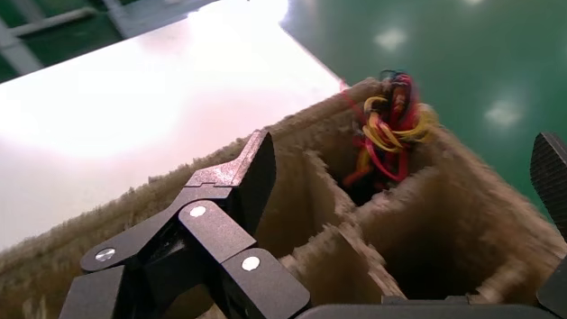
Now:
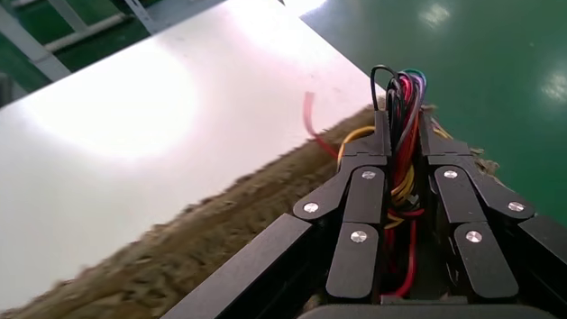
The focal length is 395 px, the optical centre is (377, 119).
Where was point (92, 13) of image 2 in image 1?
[44, 5]
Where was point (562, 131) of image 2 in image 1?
[496, 144]
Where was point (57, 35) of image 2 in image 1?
[12, 23]
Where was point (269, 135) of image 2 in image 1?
[258, 121]
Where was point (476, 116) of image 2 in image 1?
hidden
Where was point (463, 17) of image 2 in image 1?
[418, 41]
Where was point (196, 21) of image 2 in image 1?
[186, 23]
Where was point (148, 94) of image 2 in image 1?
[144, 83]
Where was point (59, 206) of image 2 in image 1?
[65, 173]
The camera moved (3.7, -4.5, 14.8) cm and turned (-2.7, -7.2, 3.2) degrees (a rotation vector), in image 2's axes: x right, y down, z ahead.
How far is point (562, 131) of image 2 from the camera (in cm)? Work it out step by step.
Match in image 1: (496, 144)
Lens distortion: small
Without the rotation = (496, 144) rotated by (2.7, 7.2, -3.2) degrees = (553, 118)
Disparity in y = 118 − 131 = -13 px
Pixels from centre = 118 − 119 = -1 px
Depth = (focal length × move down − pixels from centre × move ahead) ÷ disparity = (395 × (-4.5) − (-1) × 14.8) ÷ (-13) = (-1777.5 − (-14.8)) ÷ (-13) = -1762.7 ÷ (-13) = 135.6 cm
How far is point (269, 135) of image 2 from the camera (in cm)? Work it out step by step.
Match in image 1: (258, 121)
Lens distortion: small
Without the rotation = (258, 121) rotated by (2.7, 7.2, -3.2) degrees = (310, 108)
Disparity in x = 310 − 269 = 41 px
Pixels from centre = 310 − 377 = -67 px
Depth = (focal length × move right − pixels from centre × move ahead) ÷ disparity = (395 × 3.7 − (-67) × 14.8) ÷ 41 = (1461.5 − (-991.6)) ÷ 41 = 2453.1 ÷ 41 = 59.8 cm
